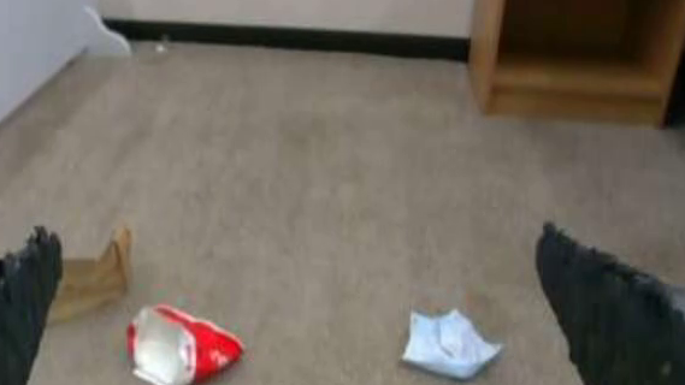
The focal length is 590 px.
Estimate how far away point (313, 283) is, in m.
0.946
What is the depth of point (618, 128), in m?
1.334
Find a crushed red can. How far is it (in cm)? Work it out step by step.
Pixel: (179, 349)
Edges: (129, 327), (220, 372)
Size in pixels = sqrt((220 - 129)^2 + (372 - 327)^2) = 102 px
Actual size: about 13.6 cm
Distance from the camera = focal length * actual size / size in pixels = 590 * 13.6 / 102 = 78.7 cm
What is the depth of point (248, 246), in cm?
102.6
